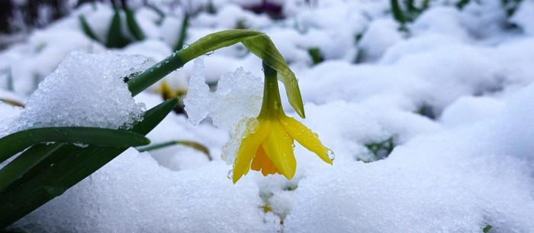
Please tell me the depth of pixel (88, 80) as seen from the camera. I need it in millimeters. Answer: Its depth is about 258mm.
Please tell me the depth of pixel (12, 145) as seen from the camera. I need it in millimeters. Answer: Its depth is about 241mm.
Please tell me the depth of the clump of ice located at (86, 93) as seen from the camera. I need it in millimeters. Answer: Its depth is about 257mm.
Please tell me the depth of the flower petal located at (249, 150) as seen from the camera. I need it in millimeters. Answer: Its depth is about 255mm.
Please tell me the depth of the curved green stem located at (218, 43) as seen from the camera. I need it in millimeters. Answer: Its depth is about 249mm.
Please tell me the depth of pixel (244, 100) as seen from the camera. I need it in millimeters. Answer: Its depth is about 279mm.
